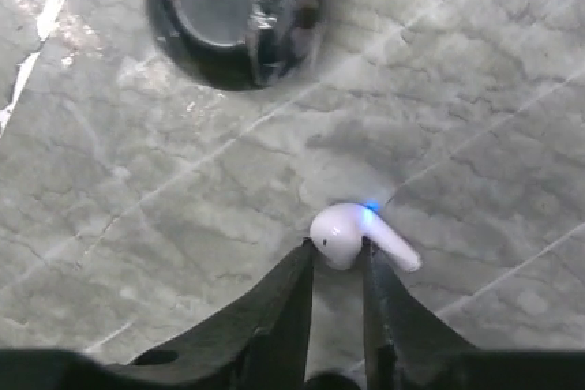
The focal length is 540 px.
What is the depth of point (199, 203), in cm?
15.0
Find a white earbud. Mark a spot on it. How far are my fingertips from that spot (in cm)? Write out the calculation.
Where the fingertips would meet: pixel (335, 261), depth ≈ 14.9 cm
White earbud: pixel (337, 231), depth ≈ 14.7 cm
Forward = object depth - fingertip depth = 14.7 - 14.9 = -0.2 cm
Right of the fingertips ≈ 0.1 cm
Down from the fingertips ≈ -0.8 cm
Total distance = √(forward² + right² + down²) = √((-0.2)² + 0.1² + (-0.8)²) = 0.8 cm
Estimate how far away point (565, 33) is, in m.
0.135
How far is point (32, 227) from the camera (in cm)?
15.2
